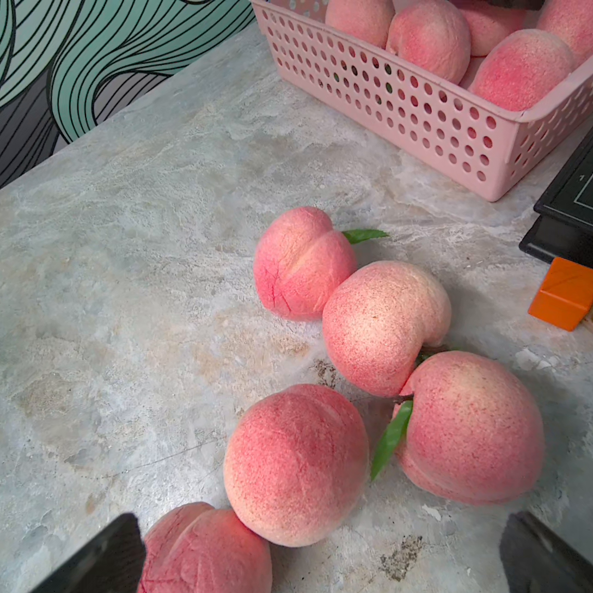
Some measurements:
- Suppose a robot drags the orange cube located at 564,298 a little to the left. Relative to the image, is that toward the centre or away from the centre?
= toward the centre
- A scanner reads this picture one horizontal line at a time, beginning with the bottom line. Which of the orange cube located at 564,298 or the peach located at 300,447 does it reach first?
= the peach
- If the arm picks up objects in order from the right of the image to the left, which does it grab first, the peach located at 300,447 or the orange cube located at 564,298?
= the orange cube
